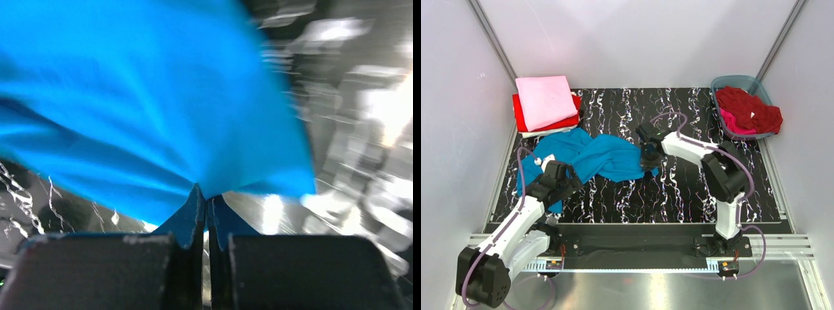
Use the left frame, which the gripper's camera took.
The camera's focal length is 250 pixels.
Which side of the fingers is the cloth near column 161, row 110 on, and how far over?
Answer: Best guess: 2.6 centimeters left.
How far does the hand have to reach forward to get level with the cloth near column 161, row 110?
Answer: 3.4 centimeters ahead.
